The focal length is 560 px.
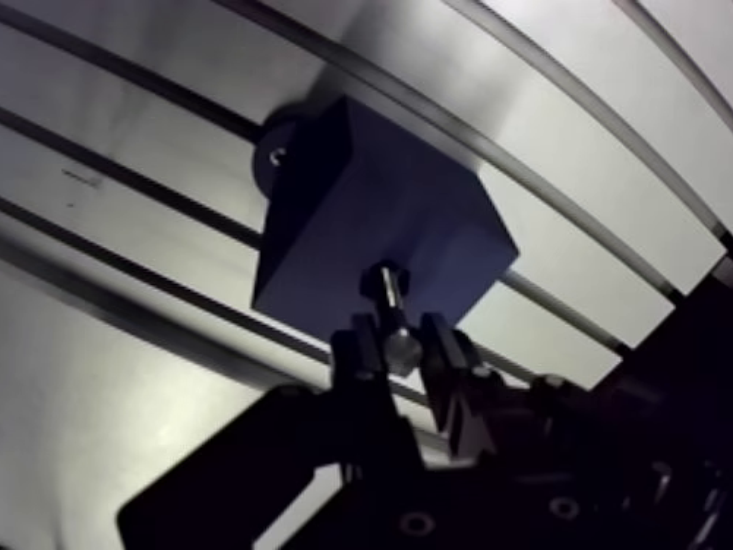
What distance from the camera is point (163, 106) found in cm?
23.2

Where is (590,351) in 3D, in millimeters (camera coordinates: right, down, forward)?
(144, 48, 337)

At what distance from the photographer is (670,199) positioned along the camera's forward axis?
27.7 centimetres

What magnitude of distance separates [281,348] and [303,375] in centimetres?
2.4

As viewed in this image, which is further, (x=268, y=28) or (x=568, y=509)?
(x=268, y=28)

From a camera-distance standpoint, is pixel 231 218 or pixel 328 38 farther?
pixel 231 218

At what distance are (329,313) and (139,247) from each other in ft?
0.397

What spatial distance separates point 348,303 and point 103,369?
0.180m

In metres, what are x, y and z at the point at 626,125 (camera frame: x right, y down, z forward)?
(0.134, -0.075, 0.257)

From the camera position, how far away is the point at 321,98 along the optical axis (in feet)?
0.777

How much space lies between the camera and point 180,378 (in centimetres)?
31.1

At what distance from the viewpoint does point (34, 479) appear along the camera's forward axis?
1.211ft

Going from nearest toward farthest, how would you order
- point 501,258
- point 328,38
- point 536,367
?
point 501,258, point 328,38, point 536,367

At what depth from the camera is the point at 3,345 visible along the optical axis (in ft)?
0.951

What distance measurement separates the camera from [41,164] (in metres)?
0.240

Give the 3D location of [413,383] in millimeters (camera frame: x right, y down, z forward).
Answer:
(30, 67, 344)

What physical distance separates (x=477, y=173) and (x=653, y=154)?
0.103 m

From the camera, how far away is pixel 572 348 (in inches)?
13.16

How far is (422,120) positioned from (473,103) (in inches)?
0.98

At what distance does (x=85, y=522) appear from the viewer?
40.8 centimetres

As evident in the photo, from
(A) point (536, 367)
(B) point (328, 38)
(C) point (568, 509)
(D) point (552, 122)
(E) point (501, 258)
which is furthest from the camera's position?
(A) point (536, 367)

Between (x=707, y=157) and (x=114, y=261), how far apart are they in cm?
32.9

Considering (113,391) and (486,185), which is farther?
(113,391)
